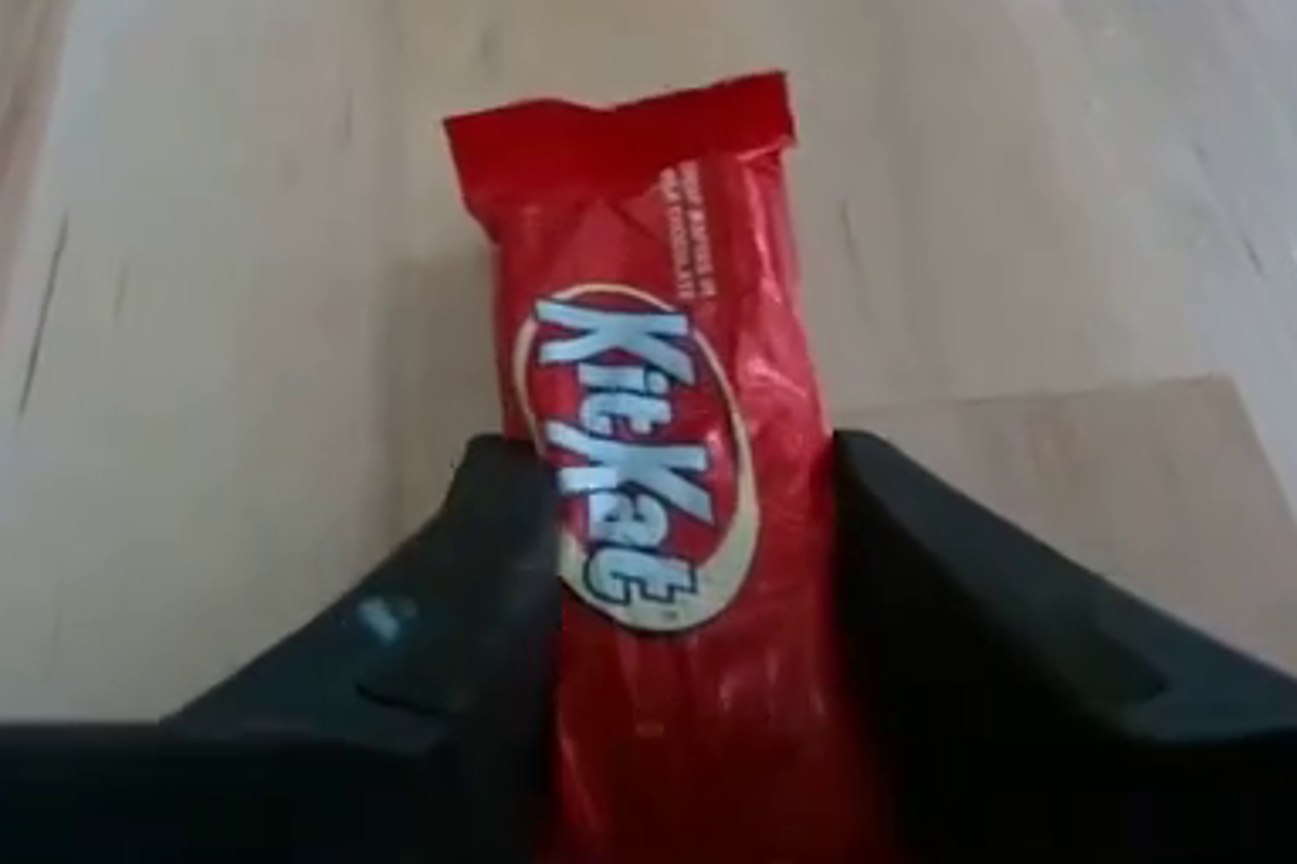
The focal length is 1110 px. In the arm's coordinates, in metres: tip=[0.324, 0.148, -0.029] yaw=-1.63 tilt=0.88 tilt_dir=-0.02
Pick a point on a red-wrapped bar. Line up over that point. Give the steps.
Red-wrapped bar: at (651, 472)
Where the gripper would land: (717, 498)
Gap right in the image ≈ -0.006 m
Gap up in the image ≈ -0.007 m (as if seen from straight overhead; perspective puts the point's pixel above the landing spot)
Image right, in the arm's axes = (cos(yaw), sin(yaw)) = (cos(-1.63), sin(-1.63)) = (-0.059, -0.998)
Image up, in the arm's axes = (-sin(yaw), cos(yaw)) = (0.998, -0.059)
Move = gap right × image right + gap up × image up = -0.006 × (-0.059, -0.998) + (-0.007) × (0.998, -0.059) = (-0.007, 0.006) m
New position = tip + move = (0.324, 0.148) + (-0.007, 0.006) = (0.317, 0.154) m
Distance to move = √((-0.007)² + 0.006²) = 0.009 m
Lined up already (within 0.02 m)? 0.009 < 0.02, so yes
